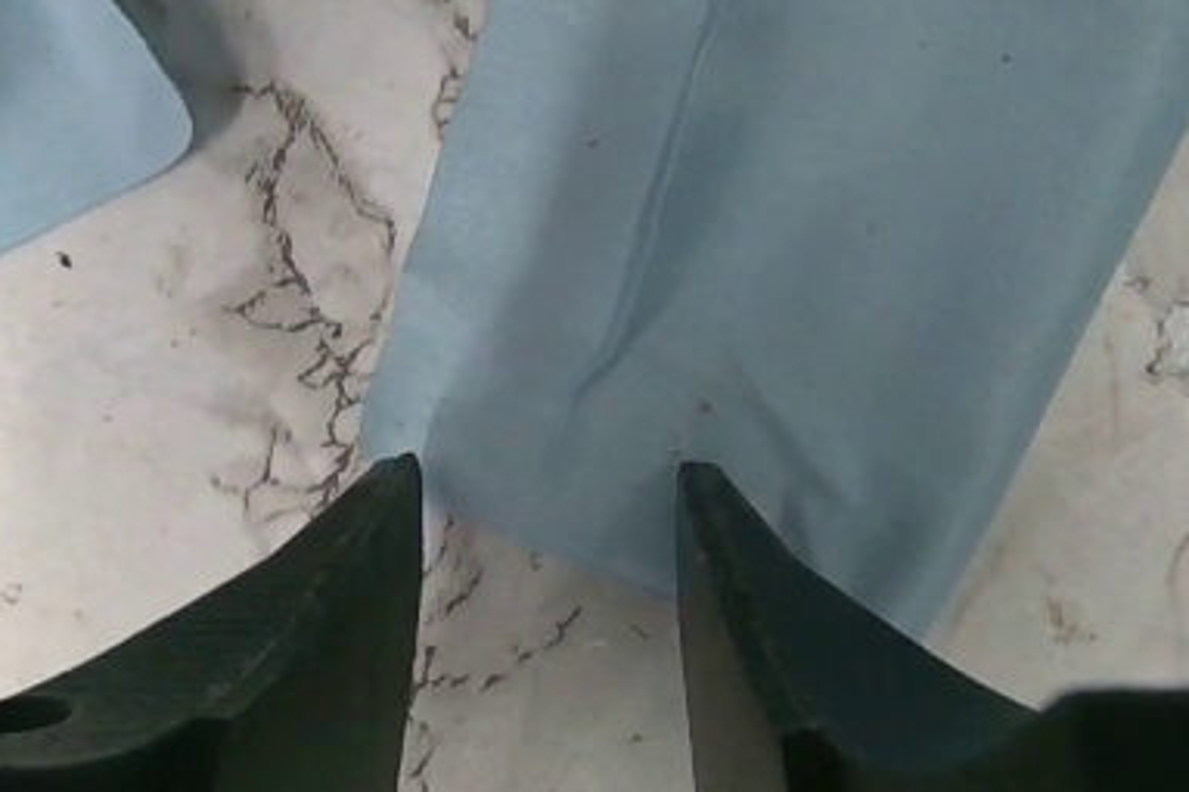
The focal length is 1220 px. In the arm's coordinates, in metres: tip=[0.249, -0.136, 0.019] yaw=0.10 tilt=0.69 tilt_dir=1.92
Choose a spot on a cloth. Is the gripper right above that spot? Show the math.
Cloth: pixel (904, 48)
Spot straight below the gripper: (561, 474)
Offset right in the image ≈ 0.041 m
Offset up in the image ≈ 0.053 m
Image right, in the arm's axes = (cos(yaw), sin(yaw)) = (cos(0.10), sin(0.10)) = (0.995, 0.100)
Image up, in the arm's axes = (-sin(yaw), cos(yaw)) = (-0.100, 0.995)
Move = offset right × image right + offset up × image up = 0.041 × (0.995, 0.100) + 0.053 × (-0.100, 0.995) = (0.035, 0.057) m
Target = tip + move = (0.249, -0.136) + (0.035, 0.057) = (0.284, -0.079) m
Distance to move = √(0.035² + 0.057²) = 0.067 m
Lined up (within 0.02 m)? 0.067 ≥ 0.02, so no
